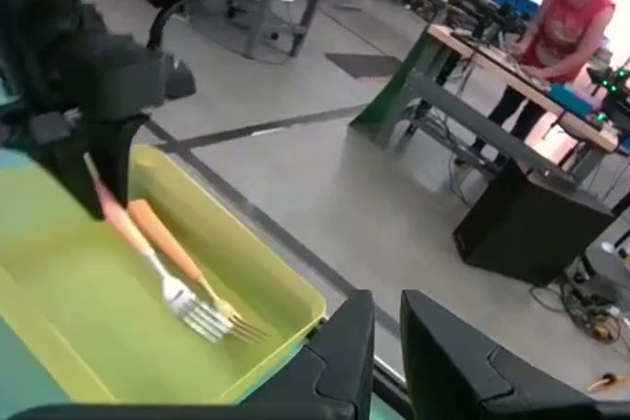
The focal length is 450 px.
Input: Sliding the camera sideways to centre the yellow bin at pixel <70, 287>, which way should it move, left or right?
Output: left
Input: Hooking the yellow bin at pixel <70, 287> and towing it leftward across the picture would take it which way, away from the centre or toward the centre?
Output: away from the centre
